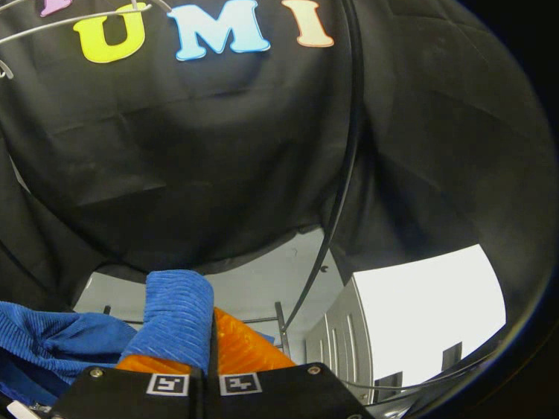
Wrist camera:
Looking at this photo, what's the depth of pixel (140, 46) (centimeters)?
54.2 cm

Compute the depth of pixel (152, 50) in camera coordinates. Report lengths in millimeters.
567 mm

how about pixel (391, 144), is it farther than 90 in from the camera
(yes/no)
no

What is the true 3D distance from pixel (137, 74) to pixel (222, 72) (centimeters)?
30.2 cm

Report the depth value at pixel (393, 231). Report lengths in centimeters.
100.3 cm

